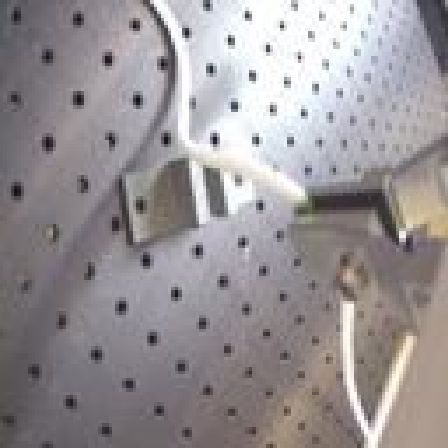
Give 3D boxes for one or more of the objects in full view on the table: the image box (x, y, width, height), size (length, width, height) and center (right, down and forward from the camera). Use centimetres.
1. metal bracket: [122, 158, 134, 87], [8.7, 3.0, 3.0], [-1.2, -1.5, 21.1] cm

